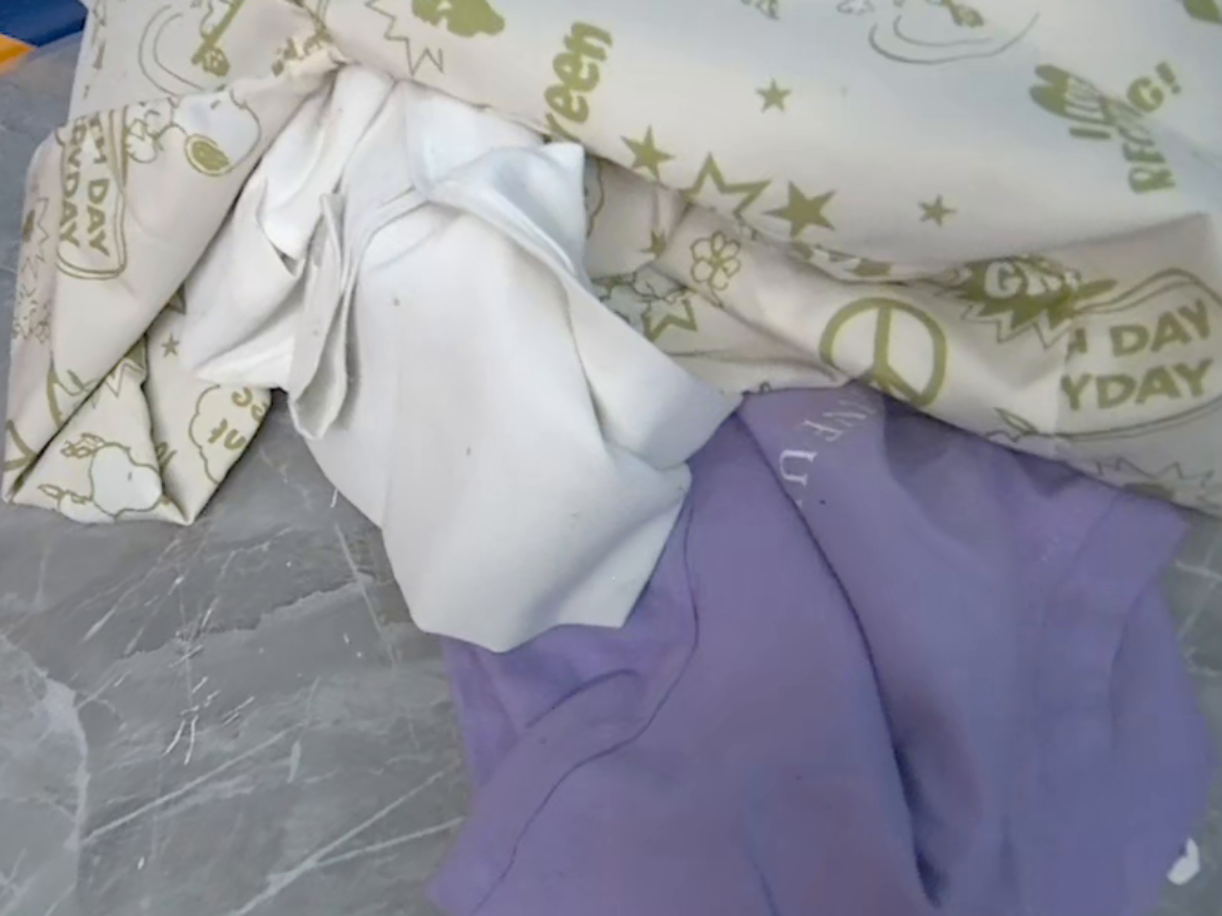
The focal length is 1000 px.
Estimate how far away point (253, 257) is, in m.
0.289
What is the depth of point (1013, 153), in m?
0.208
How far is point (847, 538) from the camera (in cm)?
23.1
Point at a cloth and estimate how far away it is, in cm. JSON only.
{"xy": [496, 417], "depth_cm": 22.9}
